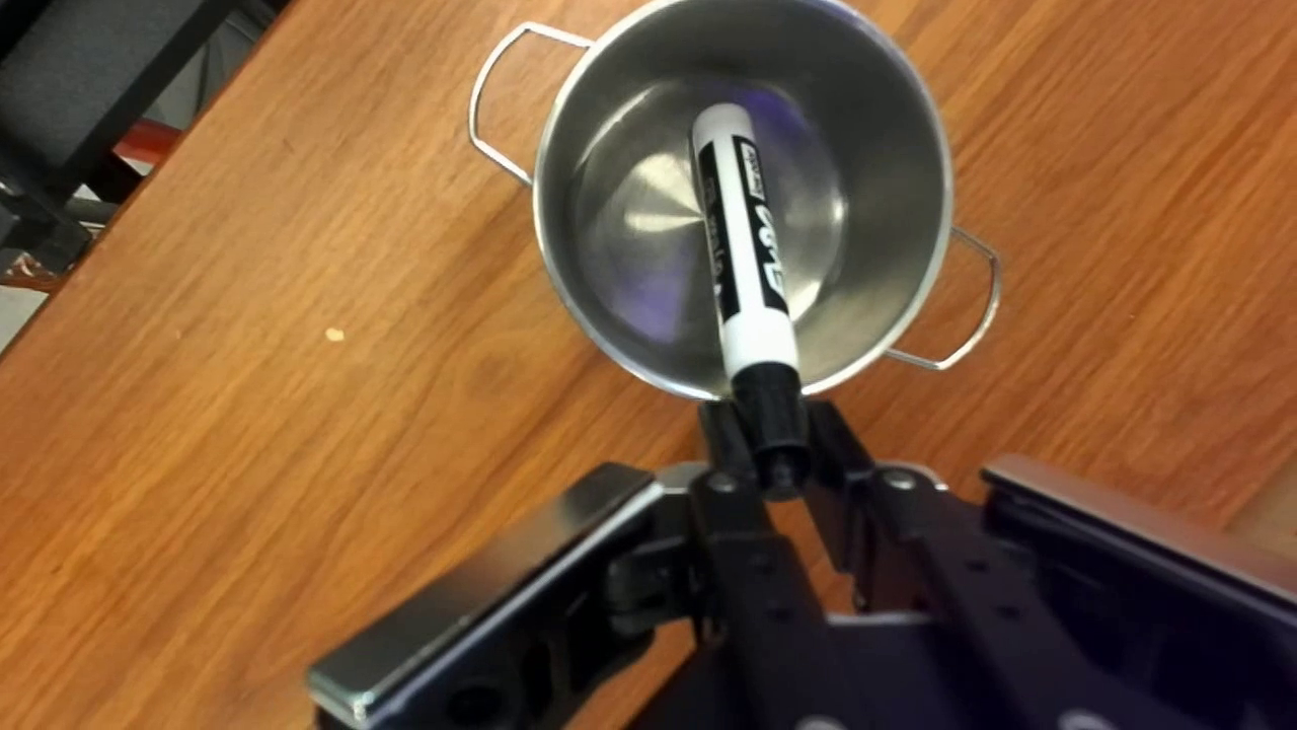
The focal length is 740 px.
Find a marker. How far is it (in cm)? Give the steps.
Location: (758, 341)
Opposite edges: (716, 307), (785, 296)
Size in pixels = √((785 − 716)² + (307 − 296)²) = 70 px
Actual size ≈ 1.6 cm
Depth = focal length × actual size ÷ size in pixels = 740 × 1.6 ÷ 70 = 16.9 cm
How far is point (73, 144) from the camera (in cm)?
24.6
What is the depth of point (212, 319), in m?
0.232
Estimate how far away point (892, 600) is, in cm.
10.7
